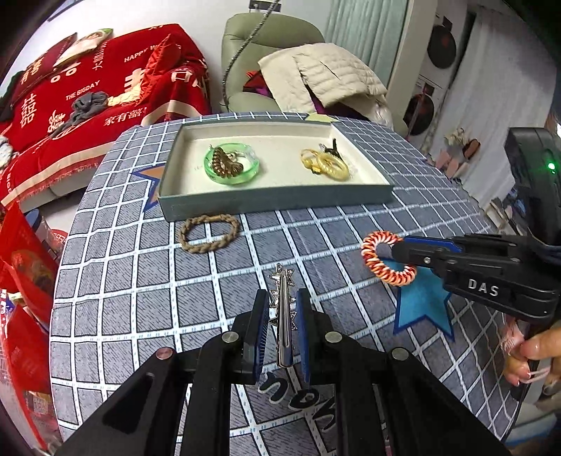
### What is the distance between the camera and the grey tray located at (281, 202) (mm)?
That's 233 mm.

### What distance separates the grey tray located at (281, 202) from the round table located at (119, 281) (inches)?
Around 7.4 in.

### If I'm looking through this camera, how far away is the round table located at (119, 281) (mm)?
It's roughly 158 mm from the lens.

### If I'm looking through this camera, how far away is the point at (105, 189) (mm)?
Somewhere near 228 mm.

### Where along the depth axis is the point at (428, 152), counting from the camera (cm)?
206.5 cm or so.

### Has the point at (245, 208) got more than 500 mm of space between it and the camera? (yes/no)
No

